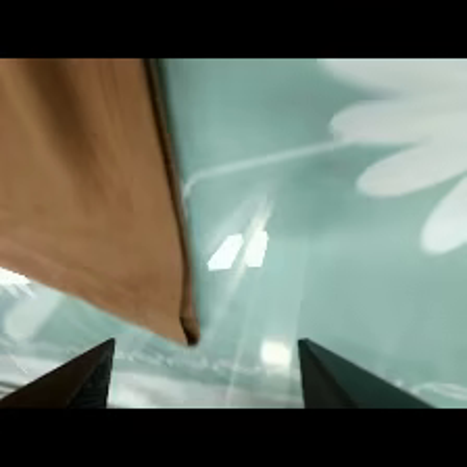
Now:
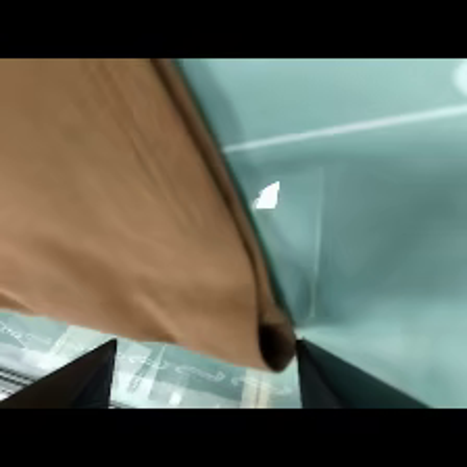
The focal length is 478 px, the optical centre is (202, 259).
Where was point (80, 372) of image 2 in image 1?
on the gripper
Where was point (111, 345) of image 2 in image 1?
on the gripper
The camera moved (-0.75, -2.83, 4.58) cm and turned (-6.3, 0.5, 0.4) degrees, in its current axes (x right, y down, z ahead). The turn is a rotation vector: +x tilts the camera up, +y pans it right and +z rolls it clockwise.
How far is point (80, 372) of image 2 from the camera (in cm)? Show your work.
Same point in image 1: it moves with the camera, so can't triangulate
Depth: about 15.8 cm
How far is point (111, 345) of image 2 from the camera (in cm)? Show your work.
Same point in image 1: it moves with the camera, so can't triangulate
Depth: about 18.9 cm
